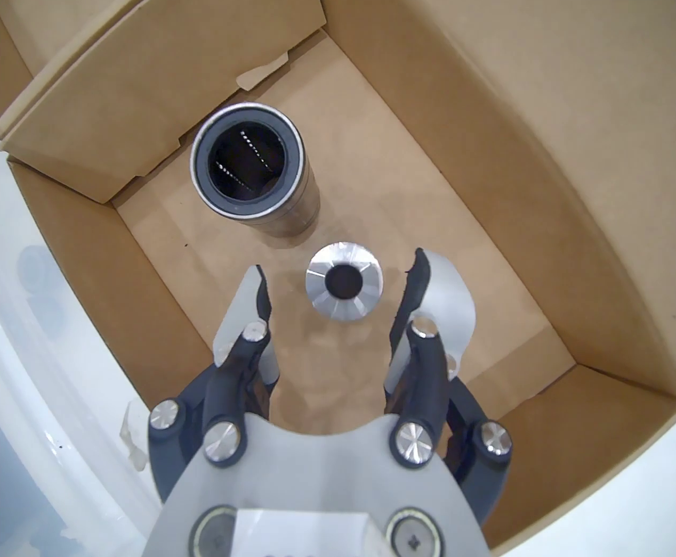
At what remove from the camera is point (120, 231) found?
16.7 cm

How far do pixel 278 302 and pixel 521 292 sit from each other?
0.16 meters

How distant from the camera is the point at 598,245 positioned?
102 mm

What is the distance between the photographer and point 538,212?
0.12 metres

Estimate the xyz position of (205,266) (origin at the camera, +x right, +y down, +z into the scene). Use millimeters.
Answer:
(-94, -8, 176)

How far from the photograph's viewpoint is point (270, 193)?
0.341 feet

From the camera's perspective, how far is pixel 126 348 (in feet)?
0.40

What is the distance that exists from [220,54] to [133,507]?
0.35m

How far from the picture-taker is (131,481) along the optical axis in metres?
0.19

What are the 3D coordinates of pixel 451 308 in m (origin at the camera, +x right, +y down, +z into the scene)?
(0.039, 0.011, 0.090)

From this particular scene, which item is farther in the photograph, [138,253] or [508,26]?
[138,253]

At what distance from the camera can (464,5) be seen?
90mm

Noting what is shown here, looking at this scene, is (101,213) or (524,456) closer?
(524,456)

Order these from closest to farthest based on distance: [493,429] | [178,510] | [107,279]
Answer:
[178,510] → [493,429] → [107,279]

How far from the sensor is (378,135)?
16.5 centimetres

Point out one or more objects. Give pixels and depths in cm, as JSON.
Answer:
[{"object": "small silver sleeve", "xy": [344, 288], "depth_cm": 11.6}, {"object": "larger dark cylinder", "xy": [247, 161], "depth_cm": 12.5}]

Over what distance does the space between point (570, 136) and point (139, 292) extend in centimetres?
23.1

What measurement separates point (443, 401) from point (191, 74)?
0.21 metres
